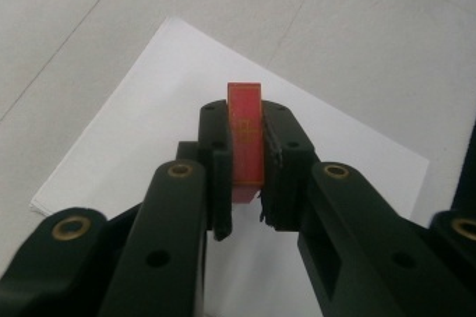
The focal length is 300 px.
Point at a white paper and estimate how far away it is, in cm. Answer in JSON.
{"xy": [182, 71], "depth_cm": 14.7}
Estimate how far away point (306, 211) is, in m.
0.085
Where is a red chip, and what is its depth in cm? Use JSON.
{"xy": [243, 98], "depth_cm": 10.8}
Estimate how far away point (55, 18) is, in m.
0.149
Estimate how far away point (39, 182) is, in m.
0.128
